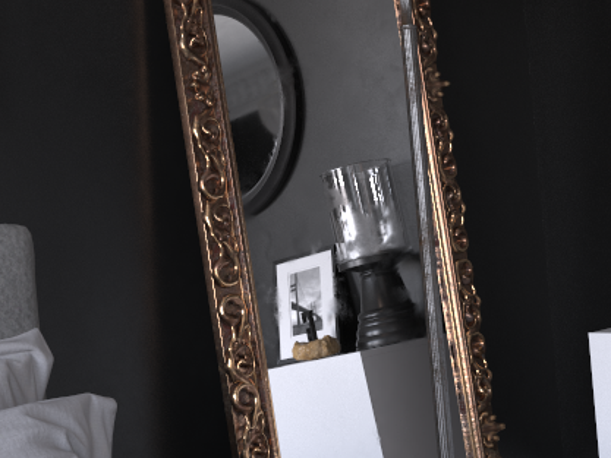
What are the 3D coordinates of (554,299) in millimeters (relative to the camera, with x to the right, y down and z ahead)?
(793, 225, 4253)

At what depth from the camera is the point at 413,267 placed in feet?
11.7

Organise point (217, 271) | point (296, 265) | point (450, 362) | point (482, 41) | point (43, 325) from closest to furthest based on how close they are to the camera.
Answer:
point (43, 325) < point (217, 271) < point (296, 265) < point (450, 362) < point (482, 41)

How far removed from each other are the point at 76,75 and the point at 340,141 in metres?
0.80

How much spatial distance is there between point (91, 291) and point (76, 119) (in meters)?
0.39

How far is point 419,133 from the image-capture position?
8.95 ft

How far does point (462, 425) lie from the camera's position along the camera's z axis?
3636 mm

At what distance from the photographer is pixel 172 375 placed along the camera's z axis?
3.09 m

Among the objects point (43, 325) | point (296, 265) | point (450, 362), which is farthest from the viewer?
point (450, 362)

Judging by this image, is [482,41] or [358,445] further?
[482,41]

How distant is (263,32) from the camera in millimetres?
3279

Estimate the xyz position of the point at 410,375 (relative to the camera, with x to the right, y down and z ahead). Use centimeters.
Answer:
(28, 39, 351)

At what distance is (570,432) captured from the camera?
13.9 feet

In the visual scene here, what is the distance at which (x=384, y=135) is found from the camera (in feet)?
11.7

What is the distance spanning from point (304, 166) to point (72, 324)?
774 millimetres

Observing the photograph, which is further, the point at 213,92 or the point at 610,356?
the point at 610,356

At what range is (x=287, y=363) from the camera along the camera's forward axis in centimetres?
318

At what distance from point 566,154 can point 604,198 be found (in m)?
0.19

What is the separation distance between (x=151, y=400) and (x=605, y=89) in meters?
1.84

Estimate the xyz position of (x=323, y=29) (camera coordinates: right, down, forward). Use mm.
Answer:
(45, -526, 3446)

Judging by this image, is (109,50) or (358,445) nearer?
(109,50)

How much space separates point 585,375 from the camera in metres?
4.20

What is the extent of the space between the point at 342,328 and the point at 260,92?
64cm
